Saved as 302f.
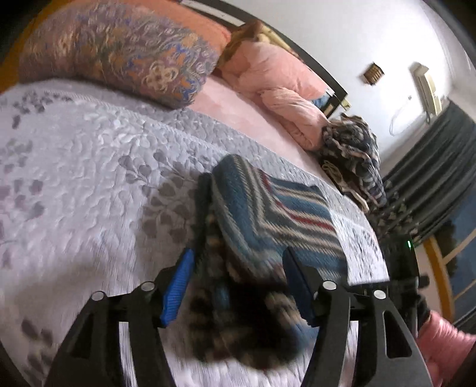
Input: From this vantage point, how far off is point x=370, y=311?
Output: ~5.3 centimeters
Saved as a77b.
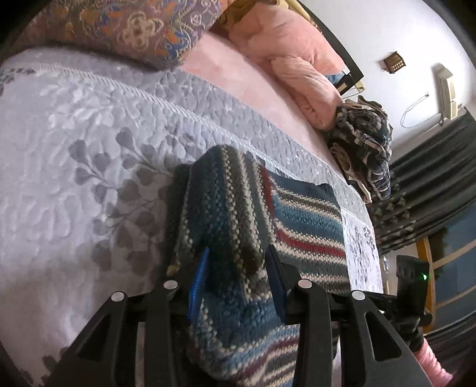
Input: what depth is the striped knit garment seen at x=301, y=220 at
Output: ~18.1 centimeters
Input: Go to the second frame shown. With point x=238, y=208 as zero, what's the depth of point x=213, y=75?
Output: ~22.8 centimeters
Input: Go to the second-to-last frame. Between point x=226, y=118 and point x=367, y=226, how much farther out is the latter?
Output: ~27.5 centimeters
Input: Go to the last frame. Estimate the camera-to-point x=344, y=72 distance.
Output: ~115.7 centimeters
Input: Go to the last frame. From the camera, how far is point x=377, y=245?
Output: ~181.7 centimeters
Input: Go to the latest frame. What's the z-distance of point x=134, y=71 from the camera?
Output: ~20.8 centimeters
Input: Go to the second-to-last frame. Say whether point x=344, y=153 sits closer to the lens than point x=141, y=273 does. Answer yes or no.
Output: no
